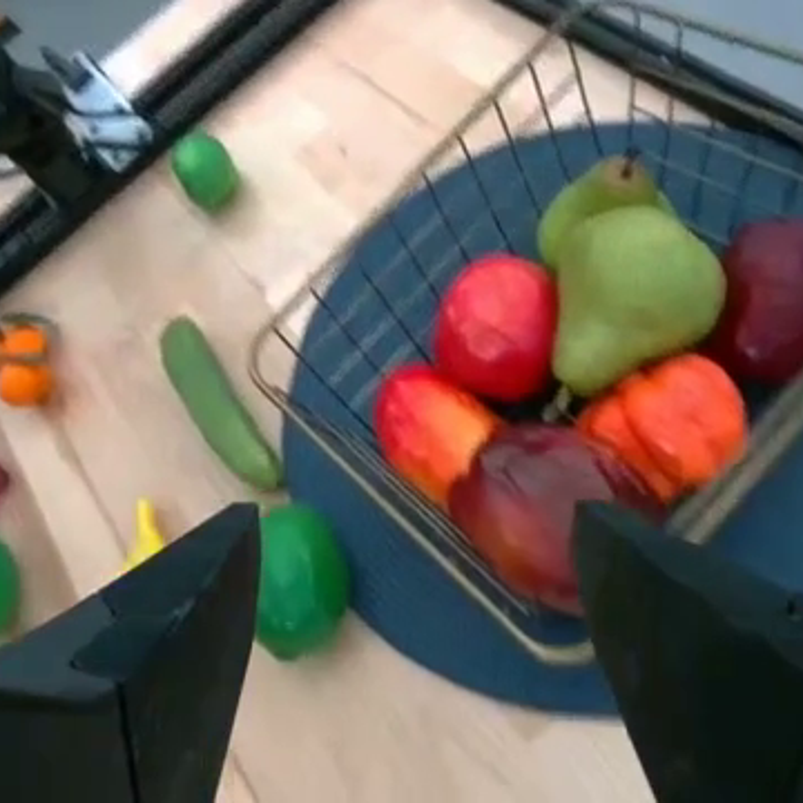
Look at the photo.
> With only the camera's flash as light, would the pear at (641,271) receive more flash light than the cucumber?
yes
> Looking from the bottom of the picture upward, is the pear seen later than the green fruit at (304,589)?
yes
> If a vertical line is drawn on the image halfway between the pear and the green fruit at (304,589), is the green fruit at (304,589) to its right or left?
left
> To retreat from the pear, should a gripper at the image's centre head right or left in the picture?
left
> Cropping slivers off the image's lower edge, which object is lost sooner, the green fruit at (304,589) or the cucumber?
the green fruit
